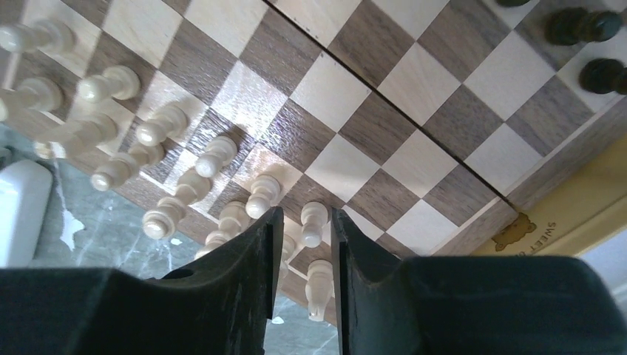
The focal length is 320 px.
Counting only the direction the gripper points, the pale pawn seen at (x=38, y=95) is ahead of the jaw tips by 5.4cm.
Laterally, the pale pawn seen at (x=38, y=95) lies away from the gripper tips by 13.9cm to the left.
